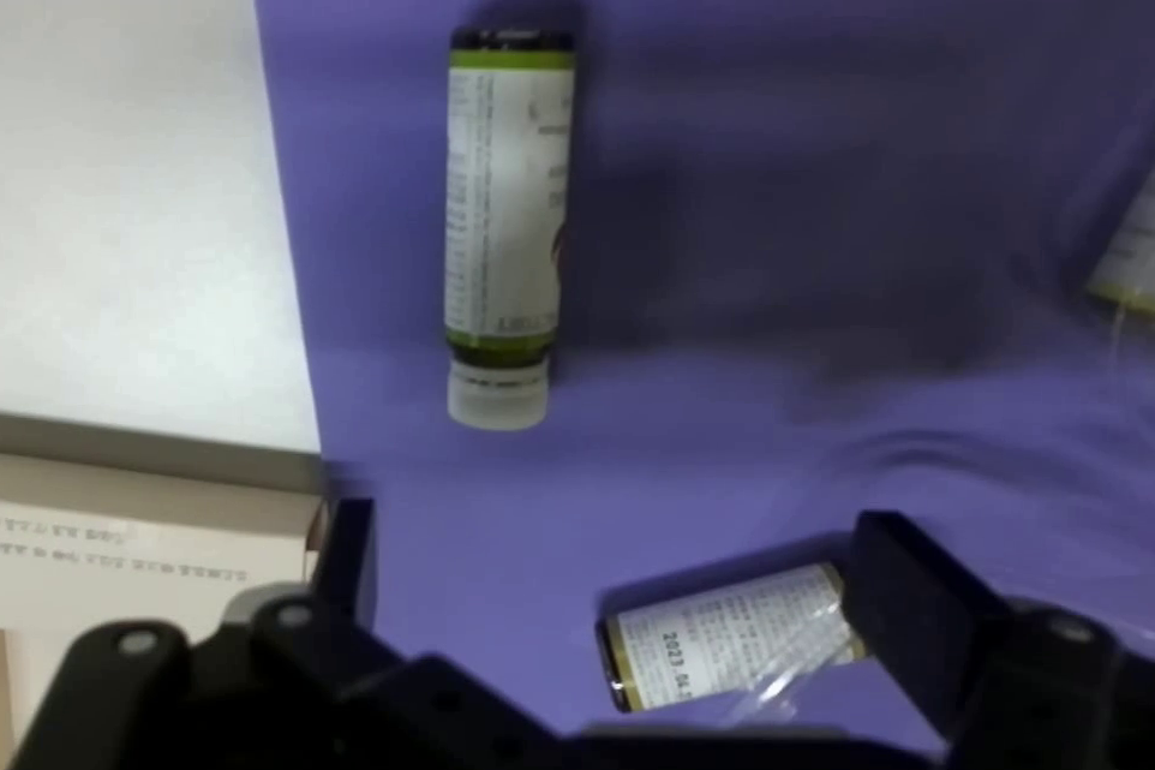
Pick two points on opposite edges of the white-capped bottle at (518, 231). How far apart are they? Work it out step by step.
Actual size ≈ 2.3 cm
Endpoints: (445, 228), (560, 233)
Size in pixels = sqrt((560 - 445)^2 + (233 - 228)^2) = 115 px
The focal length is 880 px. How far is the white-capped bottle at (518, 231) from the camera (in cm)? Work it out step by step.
Distance from the camera = focal length * actual size / size in pixels = 880 * 2.3 / 115 = 17.6 cm
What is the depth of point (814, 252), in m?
0.194
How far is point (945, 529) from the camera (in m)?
0.219
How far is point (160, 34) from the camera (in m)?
0.182
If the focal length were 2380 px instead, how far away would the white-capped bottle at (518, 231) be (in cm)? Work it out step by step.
Distance from the camera = focal length * actual size / size in pixels = 2380 * 2.3 / 115 = 47.6 cm
